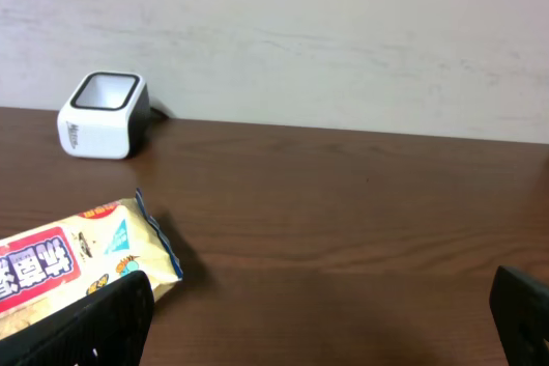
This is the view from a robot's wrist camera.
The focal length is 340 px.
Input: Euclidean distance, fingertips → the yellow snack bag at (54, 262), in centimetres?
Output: 22.5 centimetres
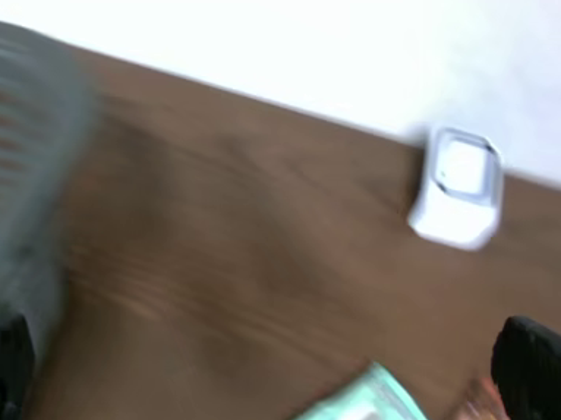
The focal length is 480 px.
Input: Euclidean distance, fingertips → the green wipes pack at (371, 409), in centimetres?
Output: 38.8 centimetres
